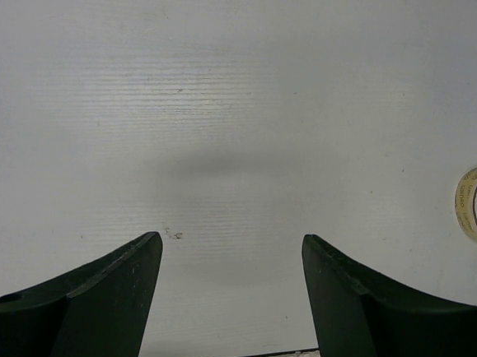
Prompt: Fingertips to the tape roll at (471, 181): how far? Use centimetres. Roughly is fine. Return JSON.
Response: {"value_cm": 30}

